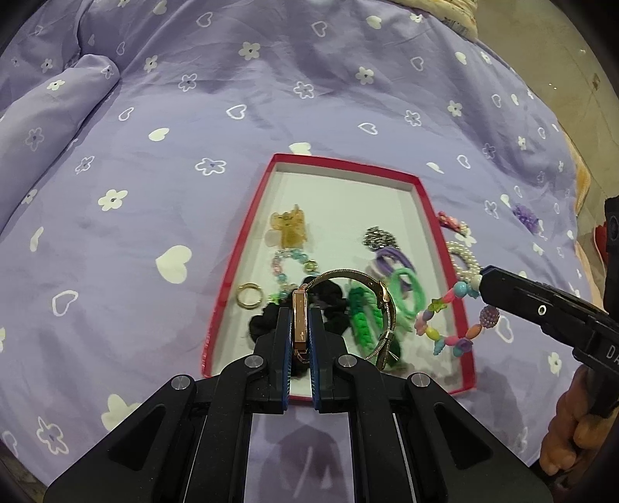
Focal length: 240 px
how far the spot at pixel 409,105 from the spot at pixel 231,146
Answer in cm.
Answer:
40.0 cm
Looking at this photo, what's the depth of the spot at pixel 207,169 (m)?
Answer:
0.288 m
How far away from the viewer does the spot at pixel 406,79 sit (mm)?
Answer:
392 mm
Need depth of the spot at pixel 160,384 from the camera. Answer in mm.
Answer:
138 mm
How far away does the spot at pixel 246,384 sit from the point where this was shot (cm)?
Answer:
6.8 cm
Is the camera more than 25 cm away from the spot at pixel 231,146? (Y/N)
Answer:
Y
